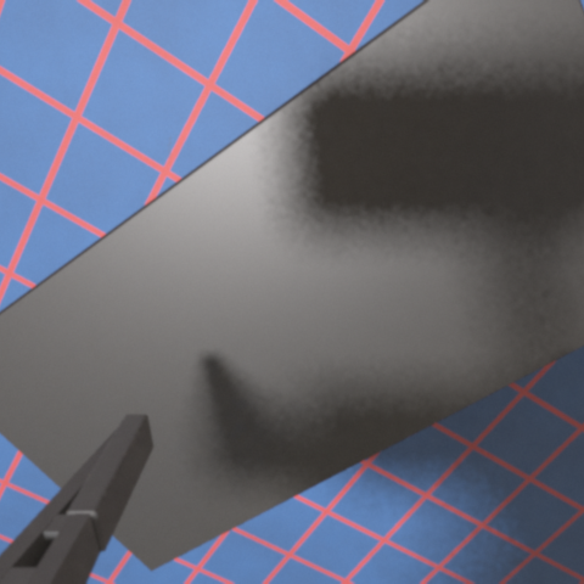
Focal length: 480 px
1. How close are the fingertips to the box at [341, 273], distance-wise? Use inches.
Around 1.8 inches.
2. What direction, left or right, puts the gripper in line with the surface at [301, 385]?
Left.
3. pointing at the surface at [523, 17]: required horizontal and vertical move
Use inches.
Right: 1.4 inches, up: 3.2 inches.
